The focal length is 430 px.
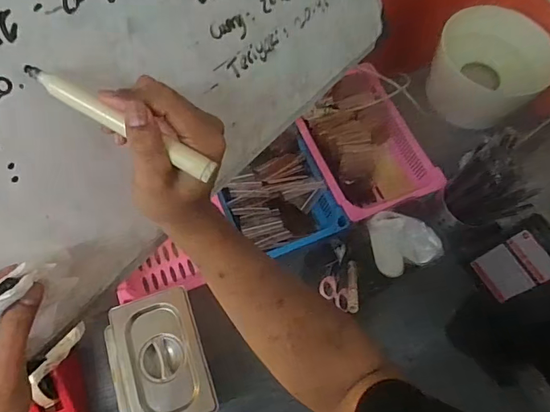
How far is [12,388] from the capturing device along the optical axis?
0.273 metres

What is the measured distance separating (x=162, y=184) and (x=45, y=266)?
9.9 cm

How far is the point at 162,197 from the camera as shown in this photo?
0.973 ft

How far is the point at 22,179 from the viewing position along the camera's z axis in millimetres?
294

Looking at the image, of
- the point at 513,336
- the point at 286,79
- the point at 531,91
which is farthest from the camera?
the point at 531,91

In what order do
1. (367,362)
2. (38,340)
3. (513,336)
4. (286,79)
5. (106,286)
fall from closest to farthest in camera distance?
(38,340), (106,286), (367,362), (286,79), (513,336)

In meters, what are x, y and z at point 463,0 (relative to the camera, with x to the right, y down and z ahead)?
(0.442, -0.482, 1.006)

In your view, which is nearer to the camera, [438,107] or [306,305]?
[306,305]

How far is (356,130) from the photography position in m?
0.776

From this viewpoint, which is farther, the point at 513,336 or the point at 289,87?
the point at 513,336

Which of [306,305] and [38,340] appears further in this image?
[306,305]

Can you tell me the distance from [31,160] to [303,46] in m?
0.305

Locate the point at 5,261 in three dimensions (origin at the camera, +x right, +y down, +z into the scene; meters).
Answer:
(-0.184, 0.038, 0.293)

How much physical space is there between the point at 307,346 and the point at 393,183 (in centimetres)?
50.3

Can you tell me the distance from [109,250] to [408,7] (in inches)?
44.49

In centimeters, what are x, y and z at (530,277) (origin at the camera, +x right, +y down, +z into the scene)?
(36.5, 10.3, 61.5)

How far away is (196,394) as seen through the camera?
56.4cm

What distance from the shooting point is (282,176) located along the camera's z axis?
2.448ft

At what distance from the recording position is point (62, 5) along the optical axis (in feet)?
0.964

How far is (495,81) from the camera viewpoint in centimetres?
85.9

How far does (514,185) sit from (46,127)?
2.018 feet

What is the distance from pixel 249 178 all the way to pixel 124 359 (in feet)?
1.181

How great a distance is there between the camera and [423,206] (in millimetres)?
726
